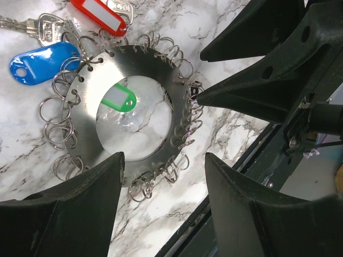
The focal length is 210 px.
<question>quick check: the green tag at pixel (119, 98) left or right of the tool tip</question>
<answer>left</answer>
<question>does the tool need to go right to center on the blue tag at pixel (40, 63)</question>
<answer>no</answer>
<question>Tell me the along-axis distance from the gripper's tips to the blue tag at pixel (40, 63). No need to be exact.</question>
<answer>About 6 cm.</answer>
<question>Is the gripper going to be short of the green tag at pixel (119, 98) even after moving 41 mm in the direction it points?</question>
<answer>yes</answer>
